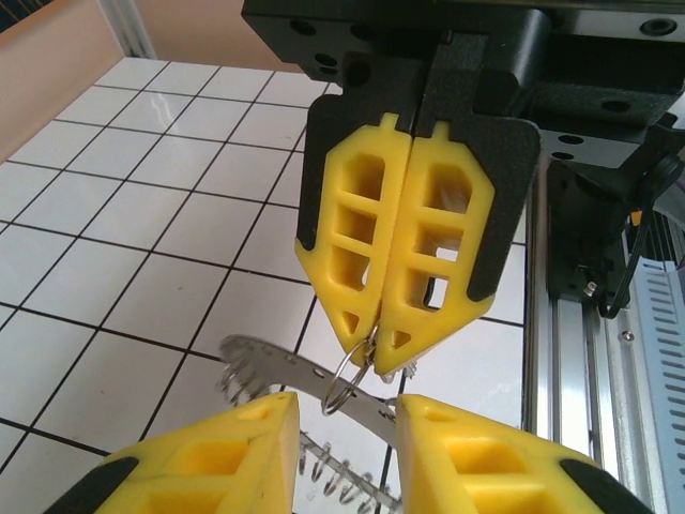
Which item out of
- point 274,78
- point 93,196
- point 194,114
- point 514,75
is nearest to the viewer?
point 514,75

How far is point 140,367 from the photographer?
1.276ft

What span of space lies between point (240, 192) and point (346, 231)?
441 millimetres

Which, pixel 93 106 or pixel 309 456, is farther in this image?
pixel 93 106

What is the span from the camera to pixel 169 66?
2.406ft

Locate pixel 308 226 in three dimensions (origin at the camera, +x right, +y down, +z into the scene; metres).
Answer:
(-0.008, -0.008, 0.109)

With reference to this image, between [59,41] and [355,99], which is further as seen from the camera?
[59,41]

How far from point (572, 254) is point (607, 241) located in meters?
0.036

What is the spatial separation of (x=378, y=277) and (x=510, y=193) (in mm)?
36

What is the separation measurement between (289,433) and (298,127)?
56.6 centimetres

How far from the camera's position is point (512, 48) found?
0.270 ft

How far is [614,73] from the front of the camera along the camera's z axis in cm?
9.7

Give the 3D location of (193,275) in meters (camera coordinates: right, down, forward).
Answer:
(-0.157, 0.017, 0.450)

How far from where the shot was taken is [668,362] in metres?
0.362

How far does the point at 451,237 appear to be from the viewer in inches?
3.97

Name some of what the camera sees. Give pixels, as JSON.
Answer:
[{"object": "ring", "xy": [348, 375]}, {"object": "keys", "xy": [284, 363]}]

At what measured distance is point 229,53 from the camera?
0.770 meters

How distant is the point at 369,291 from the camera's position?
0.107m
